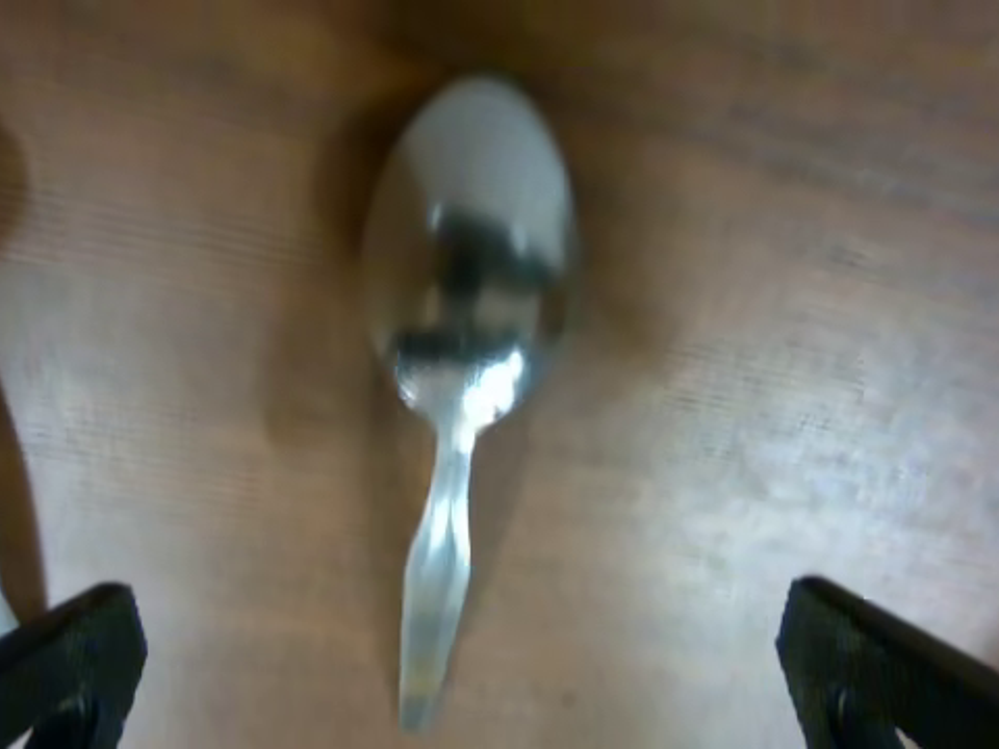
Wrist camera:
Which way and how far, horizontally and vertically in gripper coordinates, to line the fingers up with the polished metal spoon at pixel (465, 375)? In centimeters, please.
0.1 centimeters right and 3.5 centimeters up

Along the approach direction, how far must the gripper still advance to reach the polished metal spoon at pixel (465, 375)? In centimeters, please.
Around 0.6 centimeters

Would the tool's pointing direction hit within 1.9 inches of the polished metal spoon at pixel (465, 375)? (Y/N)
Y

